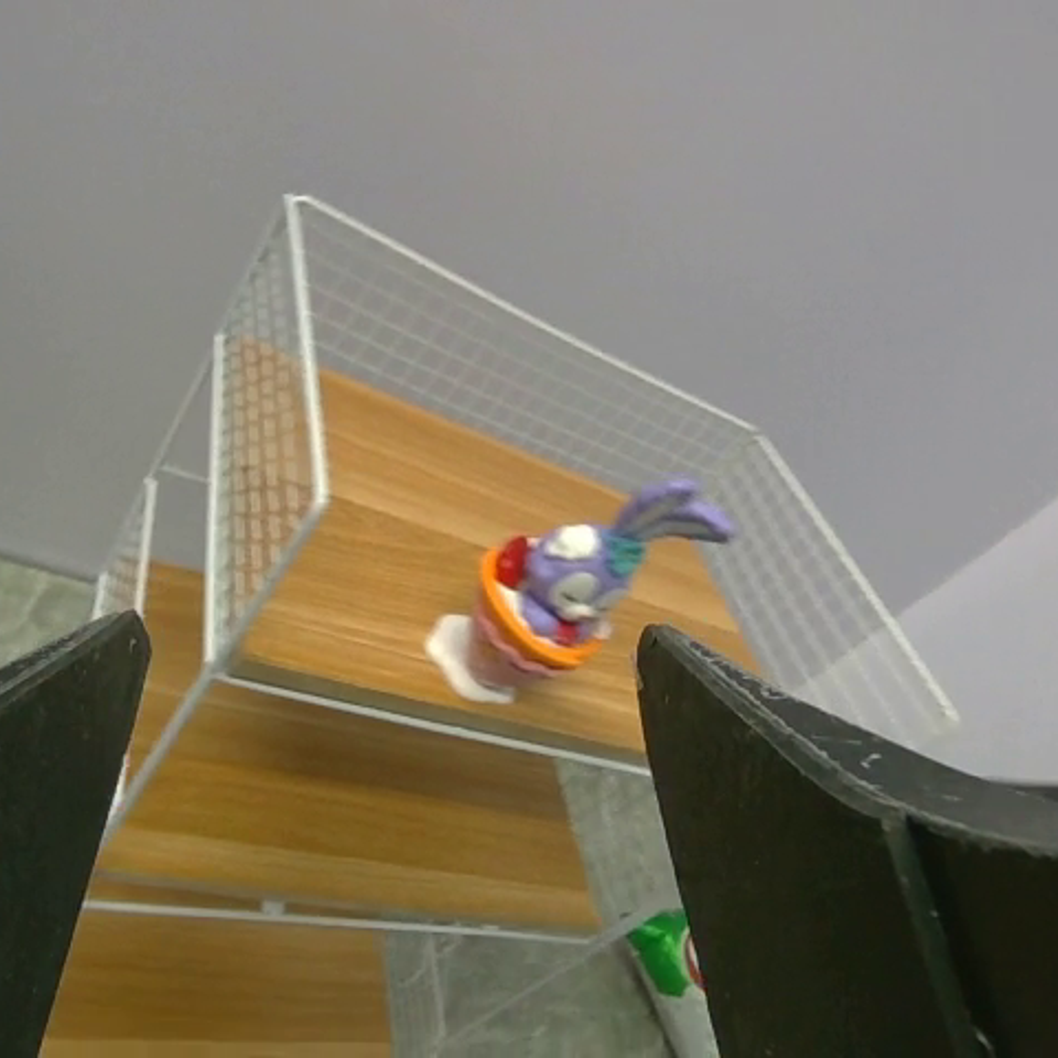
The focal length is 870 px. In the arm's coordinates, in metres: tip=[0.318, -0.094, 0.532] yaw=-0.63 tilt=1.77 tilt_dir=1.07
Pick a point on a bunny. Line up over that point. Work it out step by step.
Bunny: at (569, 574)
Going straight down, the gripper lands at: (169, 901)
Error right in the image ~ 0.080 m
Error up in the image ~ 0.102 m
Image right, in the arm's axes = (cos(yaw), sin(yaw)) = (cos(-0.63), sin(-0.63)) = (0.808, -0.589)
Image up, in the arm's axes = (-sin(yaw), cos(yaw)) = (0.589, 0.808)
Move = error right * image right + error up * image up = 0.080 * (0.808, -0.589) + 0.102 * (0.589, 0.808) = (0.125, 0.035) m
Goal = tip + move = (0.318, -0.094) + (0.125, 0.035) = (0.443, -0.059) m
Length of the move = sqrt(0.125**2 + 0.035**2) = 0.130 m
Lined up already (within 0.02 m)? 0.130 >= 0.02, so no
